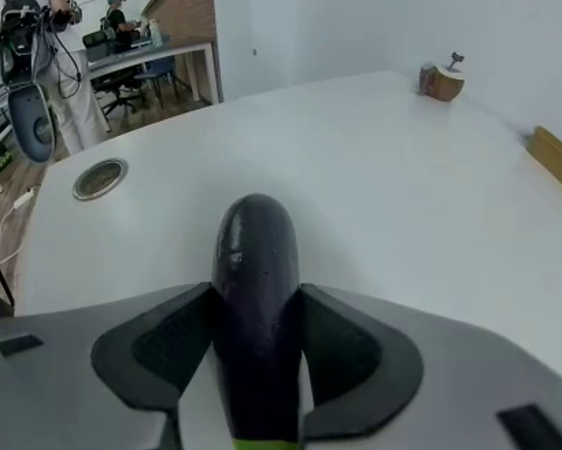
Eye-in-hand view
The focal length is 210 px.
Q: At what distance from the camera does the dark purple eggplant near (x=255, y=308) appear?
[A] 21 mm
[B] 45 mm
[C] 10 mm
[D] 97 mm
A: D
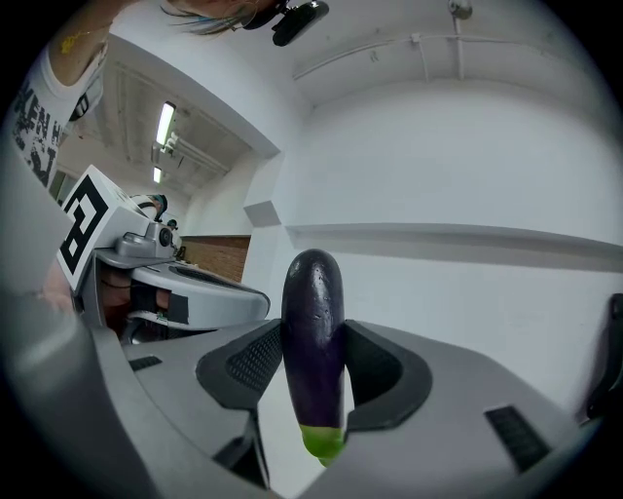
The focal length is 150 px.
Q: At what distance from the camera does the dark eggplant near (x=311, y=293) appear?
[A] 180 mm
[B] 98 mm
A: B
